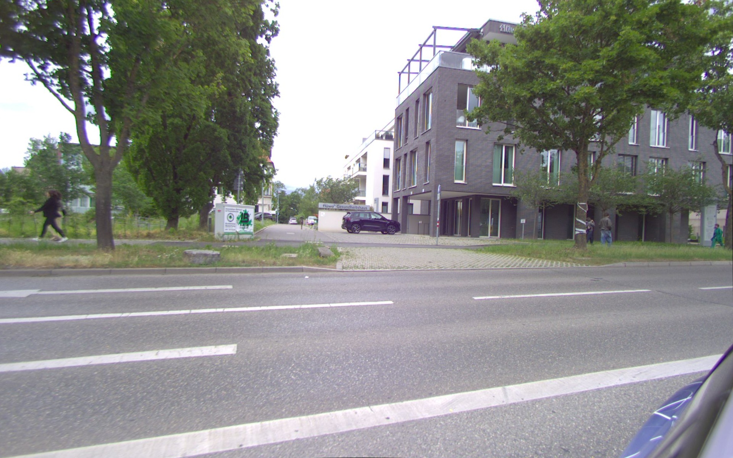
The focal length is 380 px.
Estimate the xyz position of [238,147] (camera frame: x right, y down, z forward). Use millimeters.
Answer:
(-5718, -3472, 17593)

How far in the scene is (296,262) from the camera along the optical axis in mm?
9787

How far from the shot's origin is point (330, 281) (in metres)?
7.92

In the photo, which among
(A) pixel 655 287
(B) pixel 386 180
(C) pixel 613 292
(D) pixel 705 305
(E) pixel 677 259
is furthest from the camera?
(B) pixel 386 180

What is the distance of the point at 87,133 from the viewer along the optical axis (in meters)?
9.36

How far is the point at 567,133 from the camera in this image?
1365cm

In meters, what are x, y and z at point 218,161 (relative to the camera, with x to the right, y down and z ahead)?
(-6.22, -2.65, 16.54)

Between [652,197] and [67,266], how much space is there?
29.0 metres

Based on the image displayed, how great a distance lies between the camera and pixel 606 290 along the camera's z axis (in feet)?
25.3

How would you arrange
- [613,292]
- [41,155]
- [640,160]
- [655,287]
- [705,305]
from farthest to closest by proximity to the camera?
[640,160] → [41,155] → [655,287] → [613,292] → [705,305]

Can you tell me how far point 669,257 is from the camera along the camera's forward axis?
12.9 meters

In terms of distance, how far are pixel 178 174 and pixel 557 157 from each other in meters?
23.6

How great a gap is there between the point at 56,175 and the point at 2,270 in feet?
72.0

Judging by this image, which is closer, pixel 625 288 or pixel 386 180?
pixel 625 288

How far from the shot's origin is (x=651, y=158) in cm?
2599

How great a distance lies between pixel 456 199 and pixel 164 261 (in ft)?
79.0

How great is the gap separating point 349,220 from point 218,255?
17.0 meters

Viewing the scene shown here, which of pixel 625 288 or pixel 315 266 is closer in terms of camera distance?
pixel 625 288

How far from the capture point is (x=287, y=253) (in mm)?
11968

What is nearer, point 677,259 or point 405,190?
point 677,259

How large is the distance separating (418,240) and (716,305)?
47.6 feet

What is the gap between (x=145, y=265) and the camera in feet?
27.1

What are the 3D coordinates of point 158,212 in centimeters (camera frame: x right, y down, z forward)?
(-875, -49, 1633)
